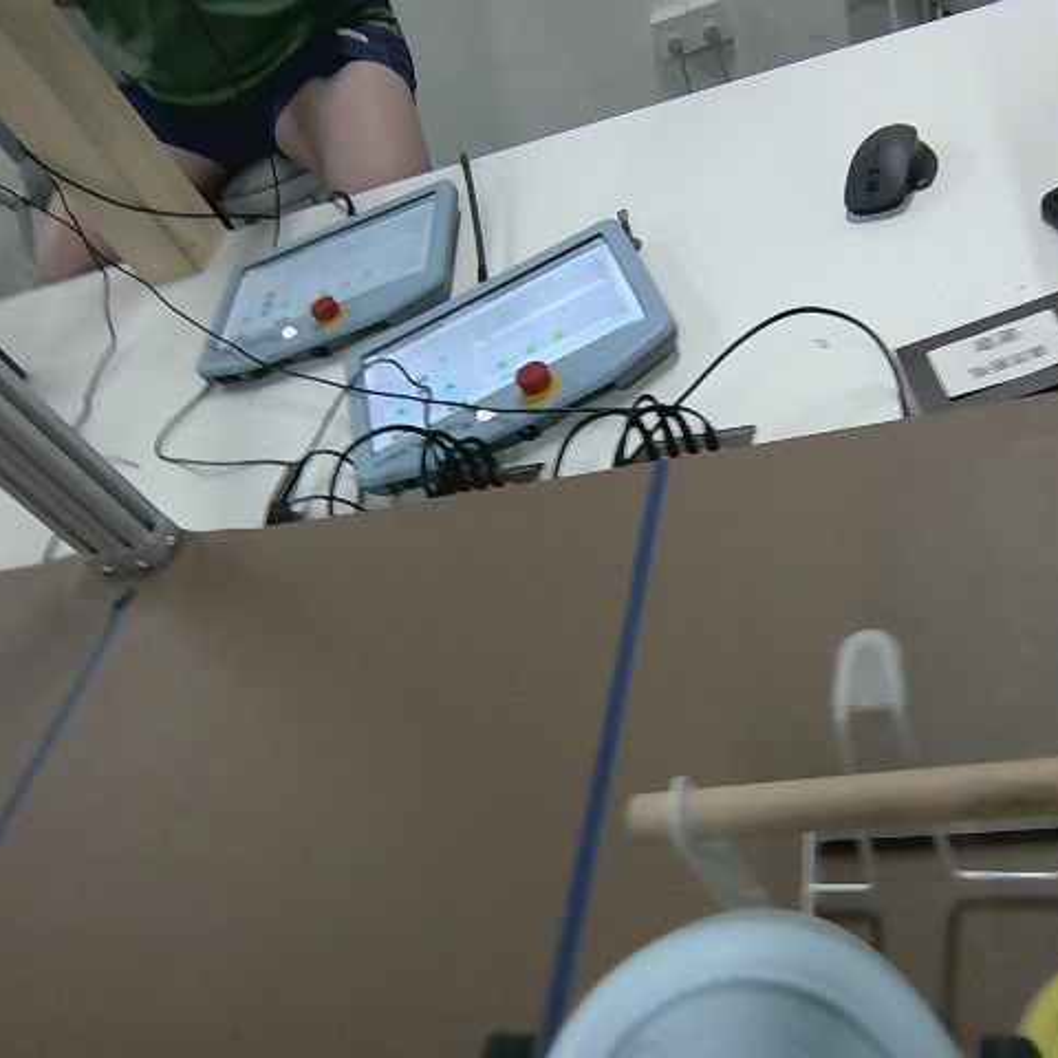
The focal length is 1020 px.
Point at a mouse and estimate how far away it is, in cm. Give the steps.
Pixel: (891, 166)
Edges: (845, 200), (923, 142)
Size in the image = √((923 − 845)² + (200 − 142)²) = 97 px
Actual size ≈ 8.3 cm
Depth = focal length × actual size / size in the image = 1020 × 8.3 / 97 = 87.3 cm
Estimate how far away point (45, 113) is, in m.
1.174
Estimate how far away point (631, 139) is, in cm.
113.0
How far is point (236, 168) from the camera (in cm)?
155.3
